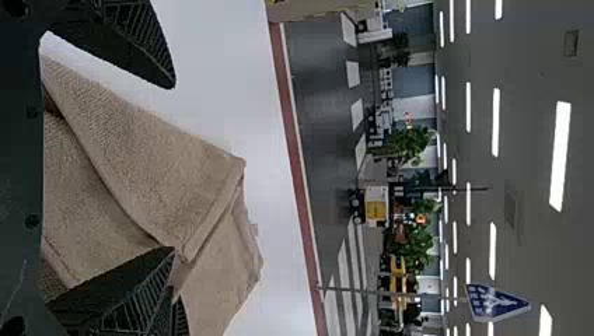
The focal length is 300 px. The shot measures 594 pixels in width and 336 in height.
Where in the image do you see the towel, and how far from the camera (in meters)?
(147,161), 0.252 meters

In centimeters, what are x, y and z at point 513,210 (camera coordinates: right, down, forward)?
(354.4, 72.3, 492.7)

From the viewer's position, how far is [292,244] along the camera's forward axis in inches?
22.49

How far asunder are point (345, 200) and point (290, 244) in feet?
16.127

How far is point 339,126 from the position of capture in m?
5.209

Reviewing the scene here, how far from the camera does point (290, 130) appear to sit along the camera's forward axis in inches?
116.13

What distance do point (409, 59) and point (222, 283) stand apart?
14541mm

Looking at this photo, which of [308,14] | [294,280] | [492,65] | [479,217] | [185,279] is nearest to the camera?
[185,279]

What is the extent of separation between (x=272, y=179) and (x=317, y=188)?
3.247 m

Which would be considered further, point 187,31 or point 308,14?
point 308,14

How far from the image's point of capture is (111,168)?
226 millimetres

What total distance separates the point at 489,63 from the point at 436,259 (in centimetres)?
884.1

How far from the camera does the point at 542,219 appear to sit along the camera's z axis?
390.7cm

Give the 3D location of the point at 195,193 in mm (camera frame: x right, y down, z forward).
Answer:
(-96, 26, 285)

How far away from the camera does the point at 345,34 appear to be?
6424 millimetres

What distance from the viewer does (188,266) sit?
0.277m

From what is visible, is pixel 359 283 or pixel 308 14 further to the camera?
pixel 359 283

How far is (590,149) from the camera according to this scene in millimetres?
2848
